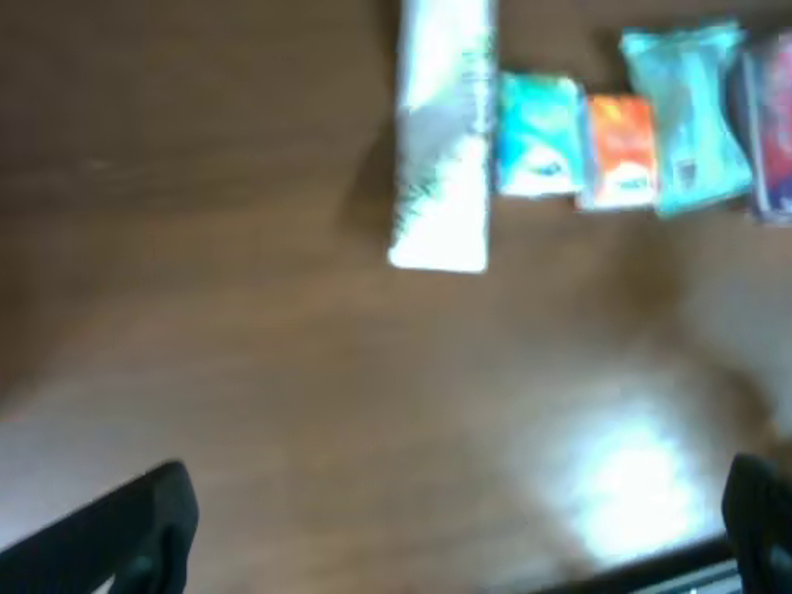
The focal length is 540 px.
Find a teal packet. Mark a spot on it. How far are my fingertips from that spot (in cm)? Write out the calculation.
Where the fingertips would meet: pixel (458, 488), depth: about 9.5 cm
Teal packet: pixel (680, 63), depth: about 36.2 cm
Forward = object depth - fingertip depth = 36.2 - 9.5 = 26.7 cm
Right of the fingertips: about 14.8 cm
Down from the fingertips: about -19.3 cm
Total distance = sqrt(forward^2 + right^2 + down^2) = sqrt(26.7^2 + 14.8^2 + (-19.3)^2) = 36.1 cm
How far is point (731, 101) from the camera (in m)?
0.392
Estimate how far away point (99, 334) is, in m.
0.317
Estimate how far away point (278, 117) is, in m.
0.334
